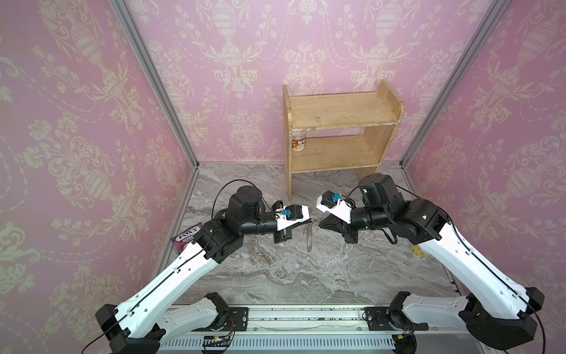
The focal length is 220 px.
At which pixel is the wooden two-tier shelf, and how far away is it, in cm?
(363, 155), 97.1 cm
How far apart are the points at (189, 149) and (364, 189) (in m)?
1.01
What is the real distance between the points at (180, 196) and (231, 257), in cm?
47.0
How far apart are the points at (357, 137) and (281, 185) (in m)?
0.45
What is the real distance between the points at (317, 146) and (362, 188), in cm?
56.3
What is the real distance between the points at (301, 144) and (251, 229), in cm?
54.0
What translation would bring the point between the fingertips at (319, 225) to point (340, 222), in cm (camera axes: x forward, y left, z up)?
-6.9, -4.3, 2.0
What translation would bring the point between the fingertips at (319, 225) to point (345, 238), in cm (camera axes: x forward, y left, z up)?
-6.3, -5.6, -2.3
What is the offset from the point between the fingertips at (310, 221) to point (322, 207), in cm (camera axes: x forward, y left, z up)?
-8.0, -2.0, 4.7
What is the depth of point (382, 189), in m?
0.45
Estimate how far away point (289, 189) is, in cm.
100.6
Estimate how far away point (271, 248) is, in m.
0.91
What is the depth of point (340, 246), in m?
0.92
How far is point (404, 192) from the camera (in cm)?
110.5
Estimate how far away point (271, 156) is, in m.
1.24
